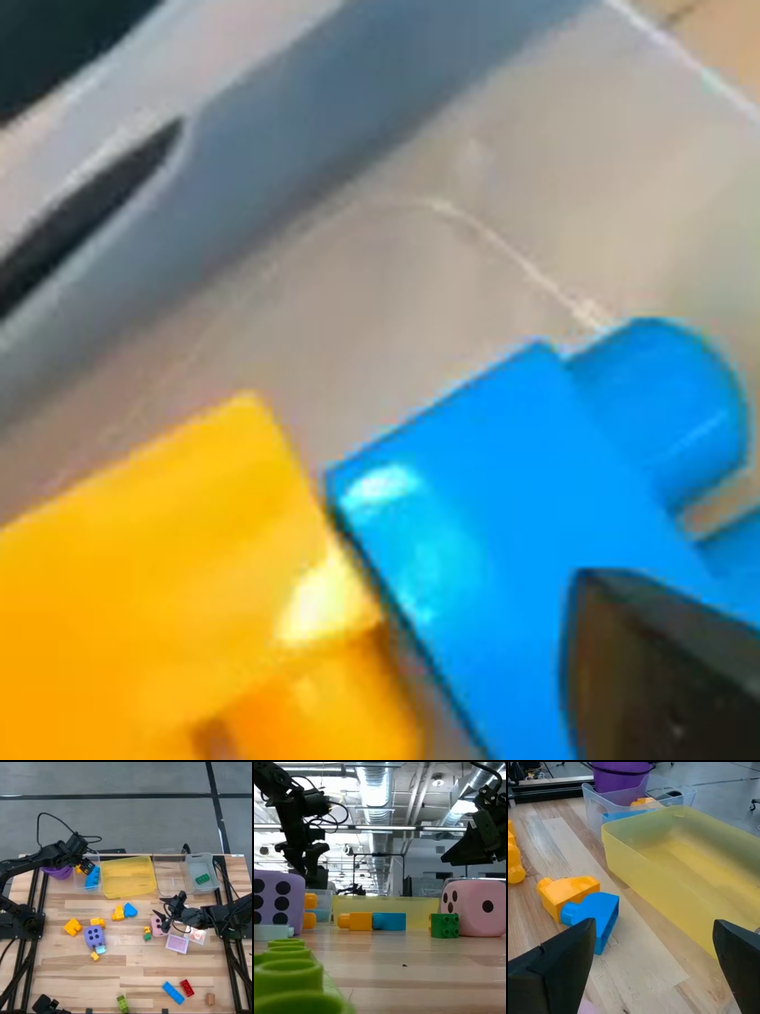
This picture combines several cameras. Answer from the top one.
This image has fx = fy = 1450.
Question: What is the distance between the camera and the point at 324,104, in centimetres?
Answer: It's roughly 22.3 centimetres from the lens.

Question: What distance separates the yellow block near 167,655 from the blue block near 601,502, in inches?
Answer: My estimate is 2.5 inches.

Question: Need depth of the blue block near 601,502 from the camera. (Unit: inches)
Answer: Somewhere near 8.0 inches.

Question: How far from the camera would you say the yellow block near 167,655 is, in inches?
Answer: 7.8 inches or so.

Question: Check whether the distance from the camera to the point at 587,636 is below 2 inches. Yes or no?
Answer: No.

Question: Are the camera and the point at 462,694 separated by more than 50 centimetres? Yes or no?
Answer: No.

